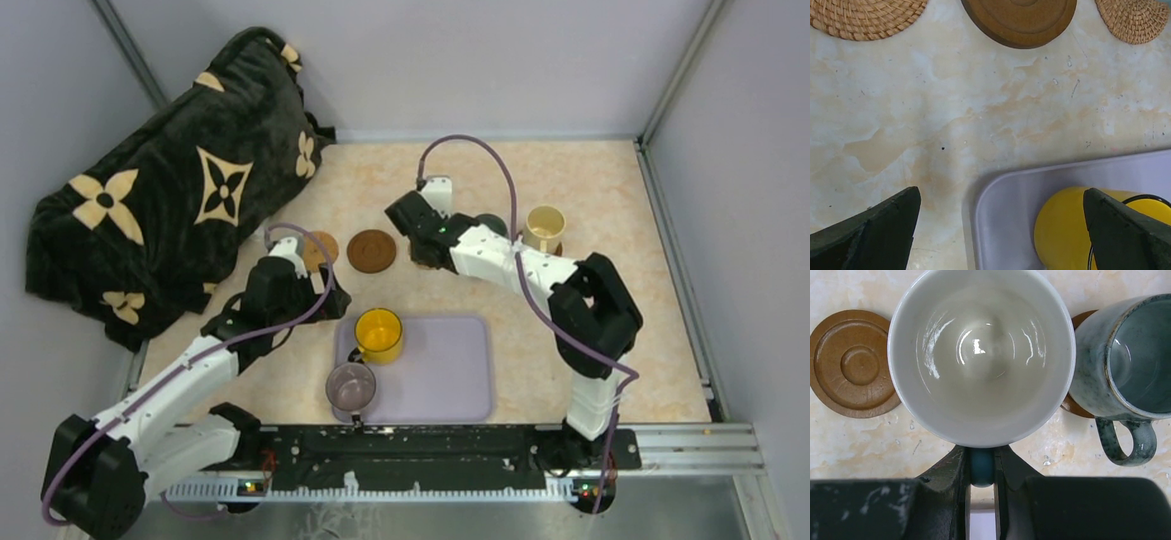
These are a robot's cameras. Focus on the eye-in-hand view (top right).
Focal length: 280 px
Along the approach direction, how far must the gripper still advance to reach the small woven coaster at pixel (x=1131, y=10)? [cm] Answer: approx. 21.8 centimetres
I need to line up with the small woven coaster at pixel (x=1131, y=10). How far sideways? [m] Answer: 0.130 metres right
